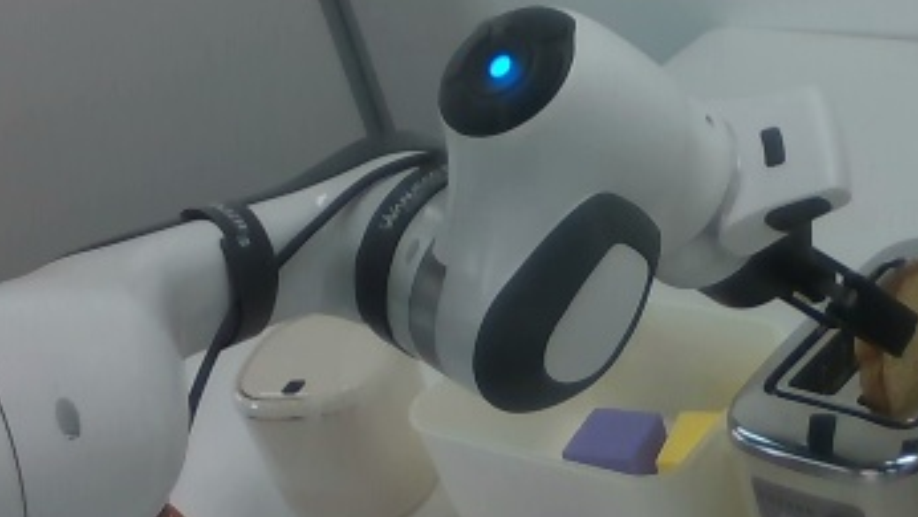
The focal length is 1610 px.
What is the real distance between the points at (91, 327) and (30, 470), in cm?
5.8
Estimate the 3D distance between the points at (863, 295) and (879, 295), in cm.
1.1
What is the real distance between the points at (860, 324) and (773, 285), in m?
0.054
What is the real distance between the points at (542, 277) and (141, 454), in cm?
20.0
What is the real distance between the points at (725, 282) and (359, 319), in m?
0.190
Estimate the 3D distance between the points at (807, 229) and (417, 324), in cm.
23.5
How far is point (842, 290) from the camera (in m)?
0.869
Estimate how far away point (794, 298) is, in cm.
90.2
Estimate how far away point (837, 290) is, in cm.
87.1
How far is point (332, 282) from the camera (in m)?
0.780
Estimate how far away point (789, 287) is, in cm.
86.9
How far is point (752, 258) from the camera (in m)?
0.836
